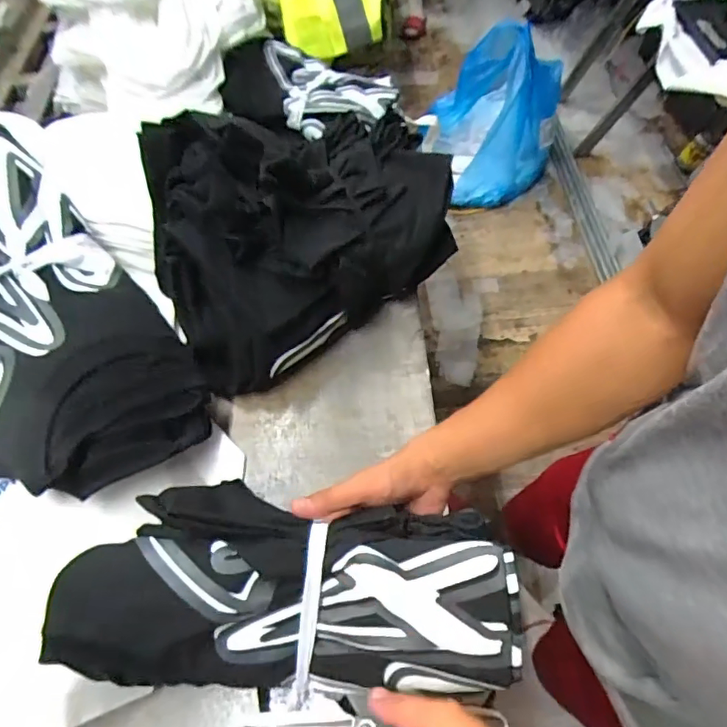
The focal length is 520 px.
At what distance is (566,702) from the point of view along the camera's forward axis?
0.772 m

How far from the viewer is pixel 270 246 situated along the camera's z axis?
1.926 feet

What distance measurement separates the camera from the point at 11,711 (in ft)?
1.377

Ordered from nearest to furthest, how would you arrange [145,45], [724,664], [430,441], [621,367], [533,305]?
[724,664] < [621,367] < [430,441] < [145,45] < [533,305]

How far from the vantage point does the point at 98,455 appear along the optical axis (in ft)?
1.583

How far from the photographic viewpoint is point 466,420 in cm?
44.7

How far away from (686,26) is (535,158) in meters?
0.918

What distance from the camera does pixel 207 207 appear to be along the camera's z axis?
574mm

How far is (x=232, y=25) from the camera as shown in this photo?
816 millimetres

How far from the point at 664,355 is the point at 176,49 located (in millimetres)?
794

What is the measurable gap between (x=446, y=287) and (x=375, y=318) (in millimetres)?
1125

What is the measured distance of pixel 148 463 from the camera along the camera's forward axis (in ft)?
1.690

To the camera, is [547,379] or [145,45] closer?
[547,379]

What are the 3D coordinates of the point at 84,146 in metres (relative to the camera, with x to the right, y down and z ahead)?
(-0.431, -0.335, 0.797)

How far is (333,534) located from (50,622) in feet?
0.691

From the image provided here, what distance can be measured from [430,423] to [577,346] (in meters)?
0.252

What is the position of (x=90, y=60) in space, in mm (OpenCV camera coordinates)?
(-421, -467, 796)

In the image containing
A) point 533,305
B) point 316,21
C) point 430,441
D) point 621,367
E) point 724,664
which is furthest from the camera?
point 533,305

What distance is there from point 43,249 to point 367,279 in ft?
1.167

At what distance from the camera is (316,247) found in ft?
1.949

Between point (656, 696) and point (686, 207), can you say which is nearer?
point (686, 207)

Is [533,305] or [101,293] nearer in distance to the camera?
[101,293]

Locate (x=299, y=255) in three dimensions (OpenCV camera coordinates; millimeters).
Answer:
(-74, -124, 592)
